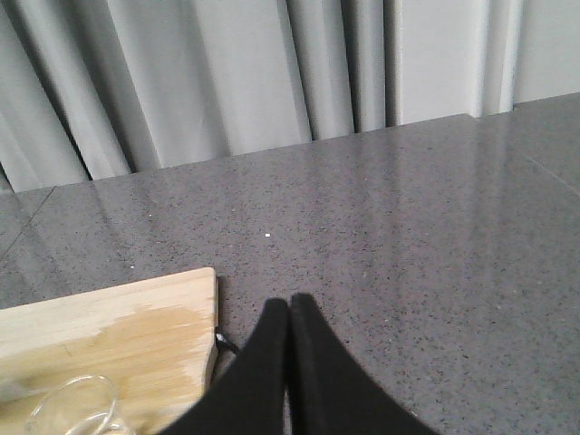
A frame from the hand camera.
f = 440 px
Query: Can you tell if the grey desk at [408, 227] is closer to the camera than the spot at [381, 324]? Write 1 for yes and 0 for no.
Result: 0
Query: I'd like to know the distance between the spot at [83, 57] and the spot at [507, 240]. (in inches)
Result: 23.3in
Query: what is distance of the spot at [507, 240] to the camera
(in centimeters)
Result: 43.5cm
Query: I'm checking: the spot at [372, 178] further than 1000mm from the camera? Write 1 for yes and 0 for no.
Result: 0
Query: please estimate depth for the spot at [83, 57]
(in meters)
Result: 0.628m
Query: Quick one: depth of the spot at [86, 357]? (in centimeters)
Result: 36.3cm
